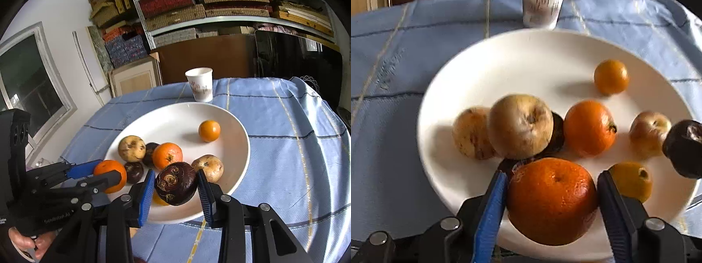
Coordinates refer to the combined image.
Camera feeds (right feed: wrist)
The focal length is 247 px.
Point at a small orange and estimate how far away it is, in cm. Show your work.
Location: (611, 76)
Edge pixels: (605, 60), (615, 94)
Apparent size = √((615 - 605)² + (94 - 60)²) = 35 px
True size ≈ 3.8 cm
Depth = focal length · true size / apparent size = 247 · 3.8 / 35 = 26.8 cm
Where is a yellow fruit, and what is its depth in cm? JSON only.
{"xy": [631, 180], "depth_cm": 15.9}
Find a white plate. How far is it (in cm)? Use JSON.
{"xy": [475, 61], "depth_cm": 24.7}
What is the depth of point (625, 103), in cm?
26.6
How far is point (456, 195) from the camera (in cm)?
14.9
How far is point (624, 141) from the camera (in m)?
0.23
